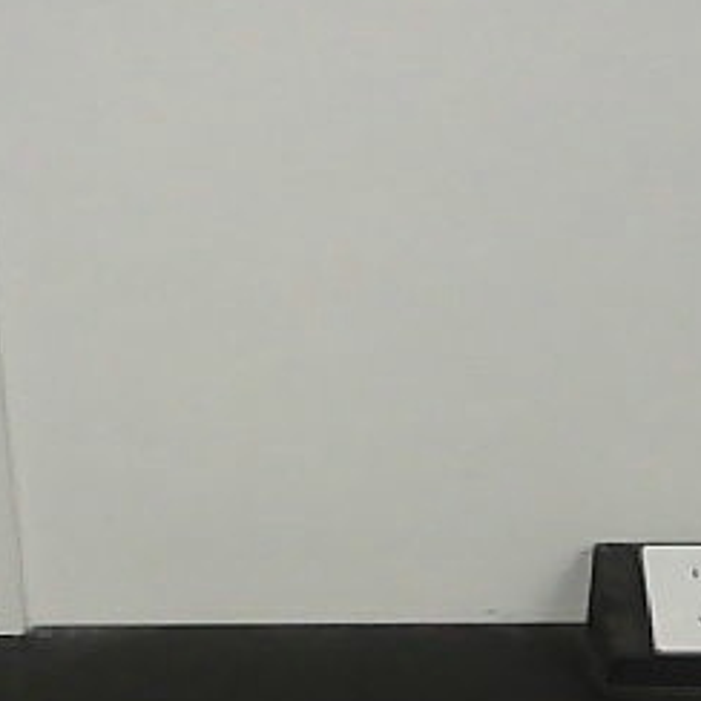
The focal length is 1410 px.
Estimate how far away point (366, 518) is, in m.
1.038
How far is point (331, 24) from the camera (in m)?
0.888
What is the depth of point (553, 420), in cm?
100.2
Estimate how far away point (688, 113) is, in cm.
91.6
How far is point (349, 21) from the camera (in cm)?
88.8
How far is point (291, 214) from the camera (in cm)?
93.9
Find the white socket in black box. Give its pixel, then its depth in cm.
(659, 613), 98.8 cm
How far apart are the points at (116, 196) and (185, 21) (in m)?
0.120
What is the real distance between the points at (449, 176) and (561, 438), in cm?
20.3
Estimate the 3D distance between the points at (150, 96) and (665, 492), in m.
0.449
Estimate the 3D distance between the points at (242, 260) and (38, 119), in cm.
15.8
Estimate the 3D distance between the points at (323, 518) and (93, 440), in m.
0.175
